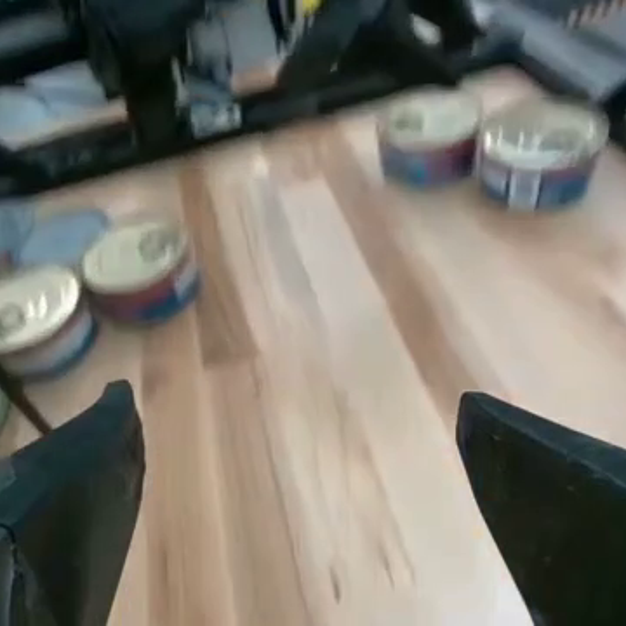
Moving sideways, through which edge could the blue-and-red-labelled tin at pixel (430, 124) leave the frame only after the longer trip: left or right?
left
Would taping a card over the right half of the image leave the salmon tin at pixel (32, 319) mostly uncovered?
yes
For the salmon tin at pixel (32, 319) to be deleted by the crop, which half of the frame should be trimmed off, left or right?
left
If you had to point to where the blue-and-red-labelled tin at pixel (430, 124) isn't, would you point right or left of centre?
left
